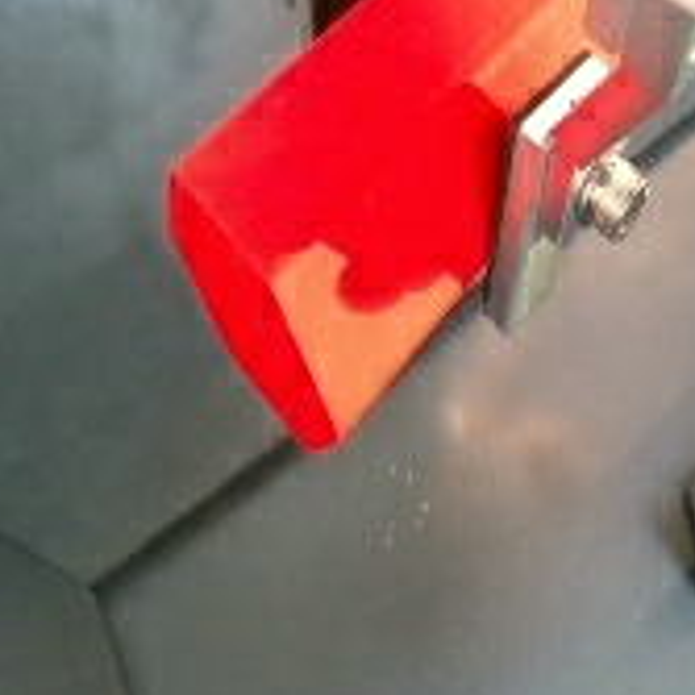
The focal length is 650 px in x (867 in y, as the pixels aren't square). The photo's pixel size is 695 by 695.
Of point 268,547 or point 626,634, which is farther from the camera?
point 268,547

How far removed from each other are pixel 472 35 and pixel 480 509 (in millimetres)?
188

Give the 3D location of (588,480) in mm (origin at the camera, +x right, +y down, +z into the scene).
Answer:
(107, 44, 283)

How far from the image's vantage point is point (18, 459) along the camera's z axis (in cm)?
25.9

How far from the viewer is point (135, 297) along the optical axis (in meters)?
0.270

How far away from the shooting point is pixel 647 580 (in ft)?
0.859

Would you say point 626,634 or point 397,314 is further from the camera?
point 626,634

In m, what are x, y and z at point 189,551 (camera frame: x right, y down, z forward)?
(-0.067, 0.066, 0.285)

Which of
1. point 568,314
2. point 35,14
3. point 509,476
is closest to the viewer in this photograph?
point 35,14

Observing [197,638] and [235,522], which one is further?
[235,522]

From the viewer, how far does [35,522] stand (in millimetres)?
263

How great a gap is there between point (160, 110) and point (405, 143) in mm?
185

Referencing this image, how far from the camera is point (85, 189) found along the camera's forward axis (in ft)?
0.860

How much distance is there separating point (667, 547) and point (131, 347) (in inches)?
9.11

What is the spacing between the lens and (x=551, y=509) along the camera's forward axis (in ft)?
0.916

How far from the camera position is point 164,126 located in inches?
10.66

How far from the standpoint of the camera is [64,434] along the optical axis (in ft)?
0.867

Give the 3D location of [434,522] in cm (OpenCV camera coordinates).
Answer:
(3.8, 5.6, 28.1)

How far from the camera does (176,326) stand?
276 millimetres

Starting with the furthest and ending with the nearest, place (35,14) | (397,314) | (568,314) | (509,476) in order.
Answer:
(568,314), (509,476), (35,14), (397,314)

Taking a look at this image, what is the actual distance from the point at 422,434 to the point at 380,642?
74 mm

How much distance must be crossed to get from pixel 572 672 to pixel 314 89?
0.672 feet

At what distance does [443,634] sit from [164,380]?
0.138m
